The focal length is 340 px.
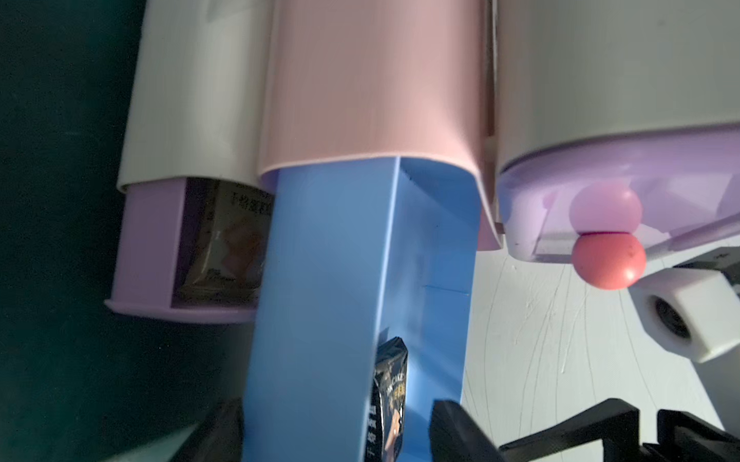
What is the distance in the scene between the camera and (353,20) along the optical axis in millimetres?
91

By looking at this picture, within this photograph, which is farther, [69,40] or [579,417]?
[579,417]

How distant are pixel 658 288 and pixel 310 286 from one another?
0.156 metres

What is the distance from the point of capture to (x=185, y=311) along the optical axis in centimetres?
10.7

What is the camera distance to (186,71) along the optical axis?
0.374ft

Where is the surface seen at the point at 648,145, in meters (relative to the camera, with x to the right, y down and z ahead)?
(0.055, -0.016, 0.074)

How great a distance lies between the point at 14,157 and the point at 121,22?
0.239 ft

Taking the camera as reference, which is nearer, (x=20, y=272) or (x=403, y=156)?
(x=403, y=156)

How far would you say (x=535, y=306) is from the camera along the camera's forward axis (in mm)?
718

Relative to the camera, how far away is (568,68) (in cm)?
8.0

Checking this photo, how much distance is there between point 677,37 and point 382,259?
7.1 centimetres

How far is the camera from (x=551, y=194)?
10.0 cm

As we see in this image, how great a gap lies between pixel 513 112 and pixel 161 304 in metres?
0.114

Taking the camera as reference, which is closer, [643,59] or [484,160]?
[643,59]

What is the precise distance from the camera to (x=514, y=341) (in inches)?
28.45

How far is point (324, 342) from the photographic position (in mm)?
86

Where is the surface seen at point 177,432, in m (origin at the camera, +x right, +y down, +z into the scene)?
(-0.095, 0.094, 0.163)

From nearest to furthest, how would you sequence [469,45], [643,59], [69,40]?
1. [643,59]
2. [469,45]
3. [69,40]

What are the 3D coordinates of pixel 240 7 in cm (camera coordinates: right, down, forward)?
(-4.5, -7.3, 11.5)

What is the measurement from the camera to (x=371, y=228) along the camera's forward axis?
0.086 meters

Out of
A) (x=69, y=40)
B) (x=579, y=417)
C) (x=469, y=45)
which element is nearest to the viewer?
(x=469, y=45)

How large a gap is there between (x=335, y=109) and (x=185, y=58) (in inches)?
2.64

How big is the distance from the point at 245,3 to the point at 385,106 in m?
0.072
